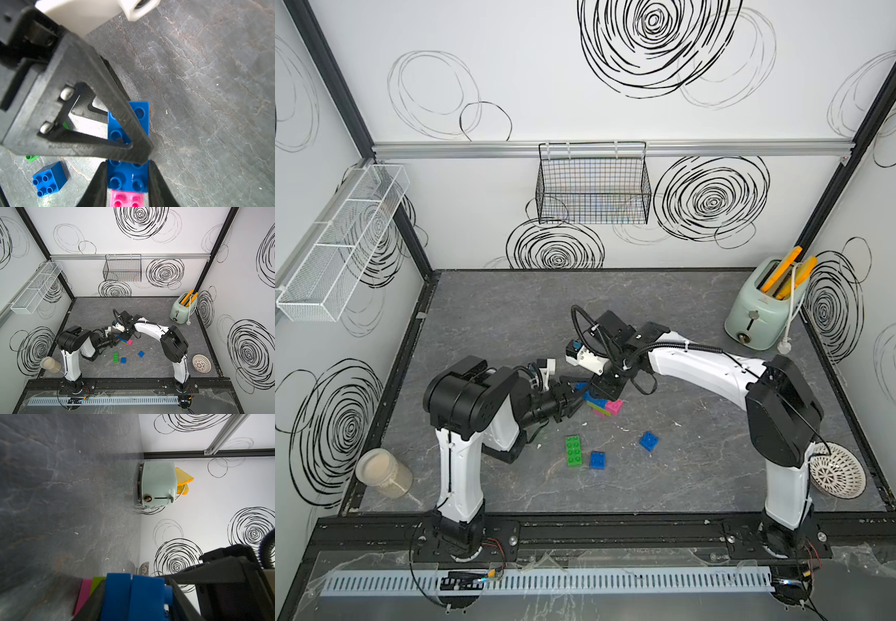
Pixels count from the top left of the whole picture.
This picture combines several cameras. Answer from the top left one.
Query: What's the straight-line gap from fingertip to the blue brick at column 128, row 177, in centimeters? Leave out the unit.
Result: 0.7
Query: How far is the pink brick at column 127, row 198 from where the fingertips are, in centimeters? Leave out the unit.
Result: 2.2
